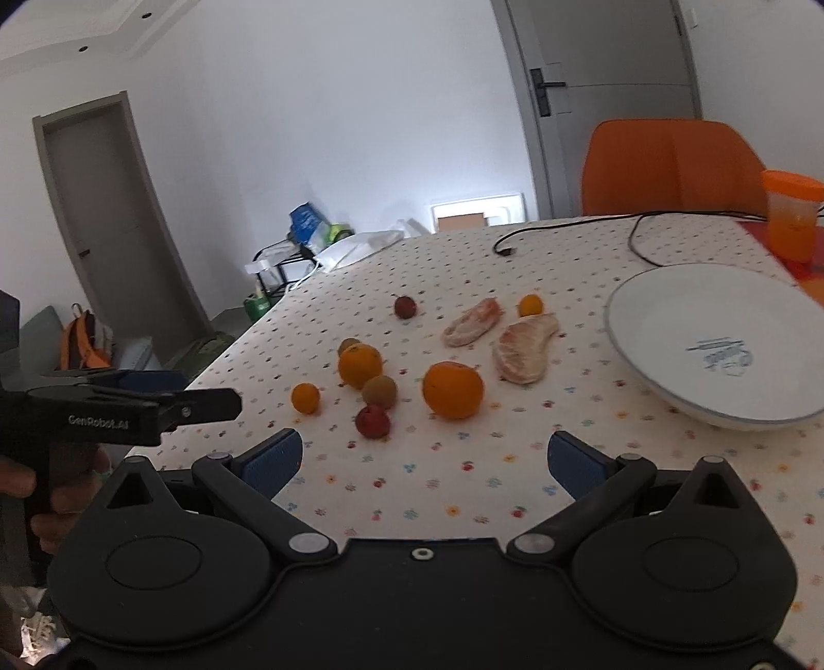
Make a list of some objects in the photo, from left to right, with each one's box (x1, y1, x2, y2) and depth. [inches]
1. orange fruit: [291, 383, 320, 415], 12.0 in
2. white plastic bag: [316, 230, 405, 273], 24.8 in
3. orange fruit: [338, 343, 383, 390], 12.2 in
4. small brown fruit: [362, 375, 398, 410], 11.2 in
5. small brown fruit: [394, 296, 417, 320], 16.2 in
6. orange fruit: [422, 361, 484, 420], 9.8 in
7. peeled pomelo segment: [442, 298, 502, 347], 13.4 in
8. peeled pomelo segment: [493, 314, 559, 385], 11.2 in
9. orange fruit: [518, 294, 544, 317], 13.5 in
10. orange chair: [582, 120, 767, 216], 26.2 in

